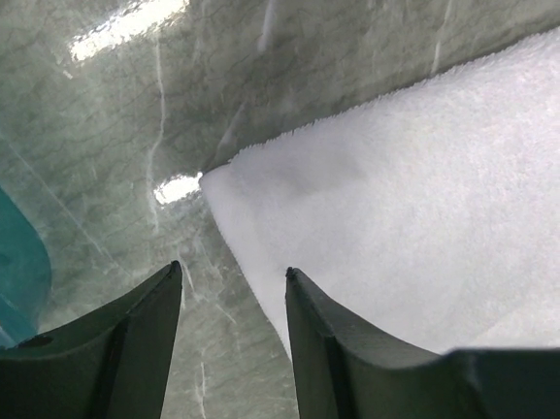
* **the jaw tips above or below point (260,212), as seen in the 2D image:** Below.
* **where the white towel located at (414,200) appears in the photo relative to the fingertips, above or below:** Above.
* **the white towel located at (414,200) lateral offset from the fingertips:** Right 9 centimetres.
